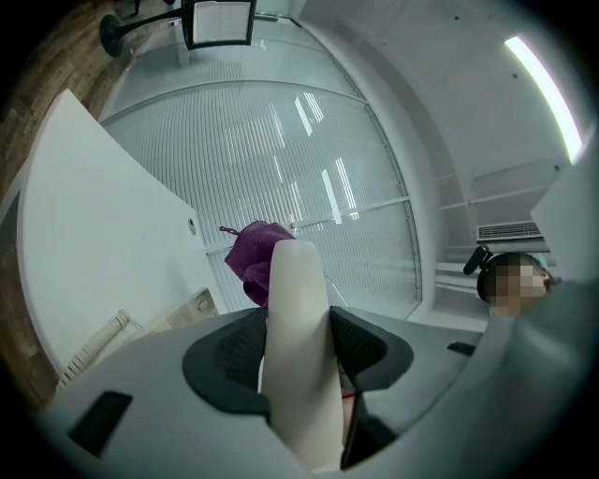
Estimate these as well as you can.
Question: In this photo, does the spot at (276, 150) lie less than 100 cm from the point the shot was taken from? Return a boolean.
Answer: True

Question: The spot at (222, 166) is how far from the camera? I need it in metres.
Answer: 0.606 m.

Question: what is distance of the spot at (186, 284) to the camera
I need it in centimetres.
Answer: 30.3 cm.

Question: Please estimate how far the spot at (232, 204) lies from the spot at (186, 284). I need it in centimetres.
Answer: 42.1 cm.

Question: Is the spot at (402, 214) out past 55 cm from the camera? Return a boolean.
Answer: True

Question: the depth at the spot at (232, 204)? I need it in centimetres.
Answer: 61.8 cm.

